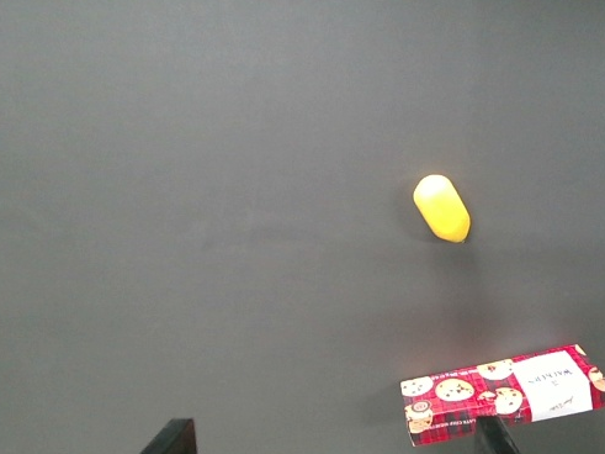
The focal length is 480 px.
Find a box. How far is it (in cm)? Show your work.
Pixel: (507, 392)
Endpoints: (404, 415), (601, 373)
Apparent span = √((601 - 404)² + (415 - 373)²) = 201 px
True span ≈ 24.0 cm
Distance from the camera = focal length · true span / apparent span = 480 · 24.0 / 201 = 57.3 cm
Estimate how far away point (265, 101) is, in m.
0.559
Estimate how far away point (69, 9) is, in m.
0.539
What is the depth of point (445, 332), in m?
0.626
